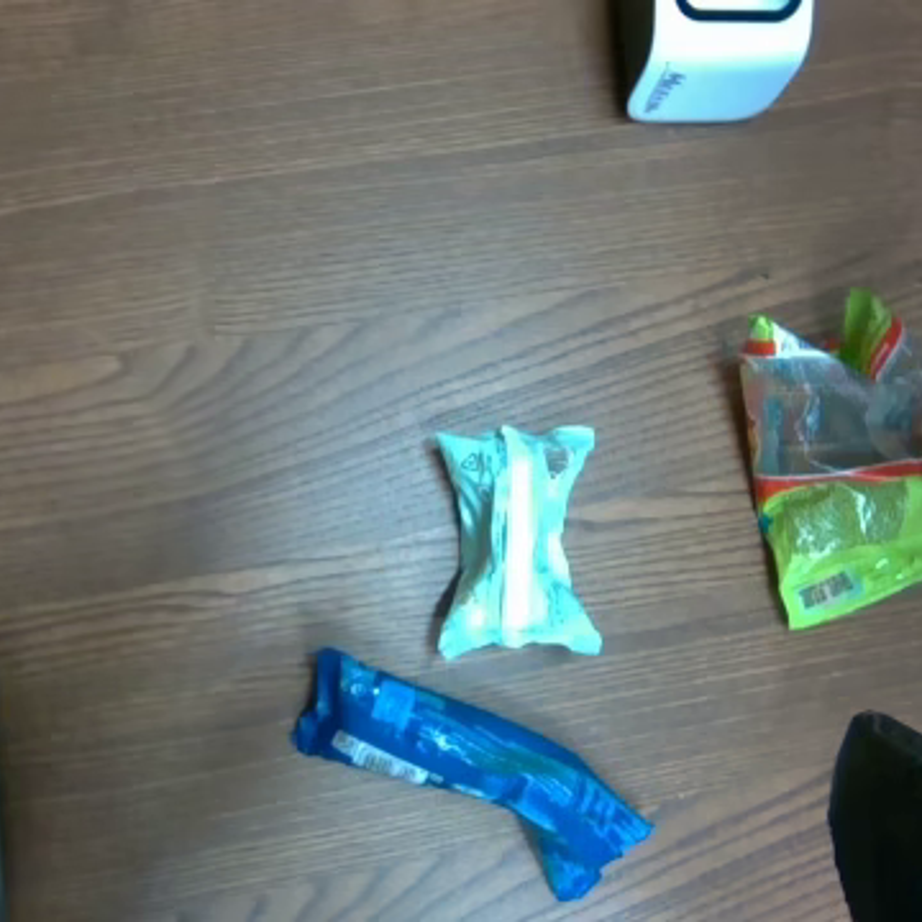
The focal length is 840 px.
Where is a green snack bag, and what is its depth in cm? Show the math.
Location: (877, 513)
Endpoints: (806, 341), (900, 587)
Size in pixels = √((900 - 806)² + (587 - 341)²) = 263 px
Real size ≈ 14.5 cm
Depth = focal length × real size / size in pixels = 840 × 14.5 / 263 = 46.3 cm
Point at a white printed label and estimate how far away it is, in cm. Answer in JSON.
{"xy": [375, 759], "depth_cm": 40.1}
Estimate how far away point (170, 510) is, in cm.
43.9
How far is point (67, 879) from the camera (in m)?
0.41
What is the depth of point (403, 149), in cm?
47.9
